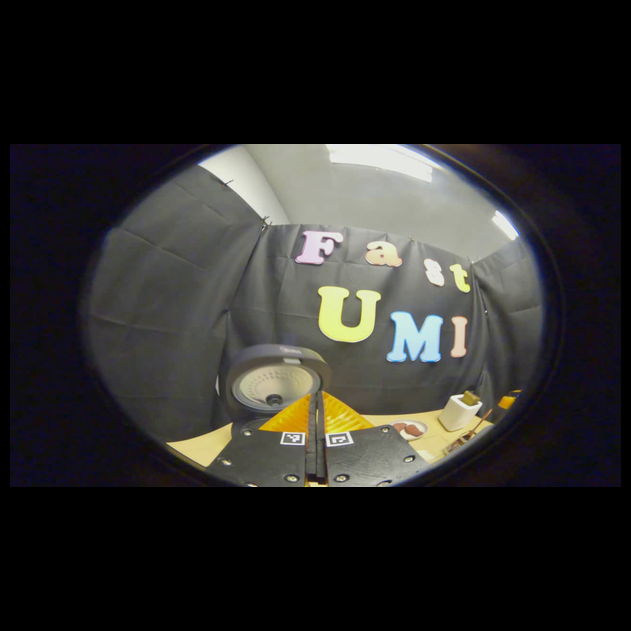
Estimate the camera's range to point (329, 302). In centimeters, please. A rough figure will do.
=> Approximately 85 cm
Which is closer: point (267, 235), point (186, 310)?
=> Point (186, 310)
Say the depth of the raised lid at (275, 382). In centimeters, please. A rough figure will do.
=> Approximately 32 cm
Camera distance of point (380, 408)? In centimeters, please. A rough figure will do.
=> Approximately 68 cm
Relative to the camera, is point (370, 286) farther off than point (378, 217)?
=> Nope
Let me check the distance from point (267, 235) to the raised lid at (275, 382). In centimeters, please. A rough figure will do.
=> Approximately 123 cm
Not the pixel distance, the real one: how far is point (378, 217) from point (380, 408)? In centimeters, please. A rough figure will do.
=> Approximately 294 cm
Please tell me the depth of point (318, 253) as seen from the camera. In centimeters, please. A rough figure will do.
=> Approximately 96 cm
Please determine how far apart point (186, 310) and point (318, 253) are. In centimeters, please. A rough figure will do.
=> Approximately 90 cm
